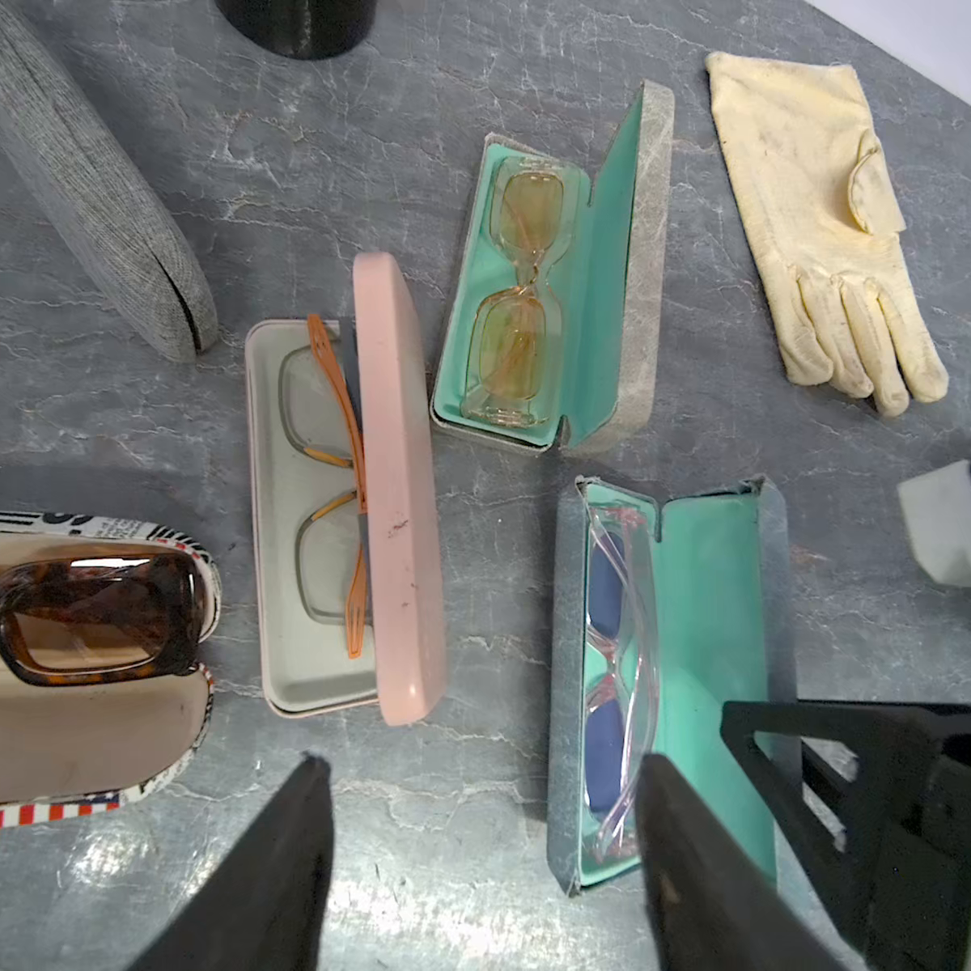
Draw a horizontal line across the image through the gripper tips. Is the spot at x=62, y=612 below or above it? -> Above.
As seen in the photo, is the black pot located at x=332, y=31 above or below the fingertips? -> Above.
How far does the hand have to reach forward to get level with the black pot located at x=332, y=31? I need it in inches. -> Approx. 11.7 in.
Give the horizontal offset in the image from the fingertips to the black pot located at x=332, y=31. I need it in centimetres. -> 7.3 cm to the left.
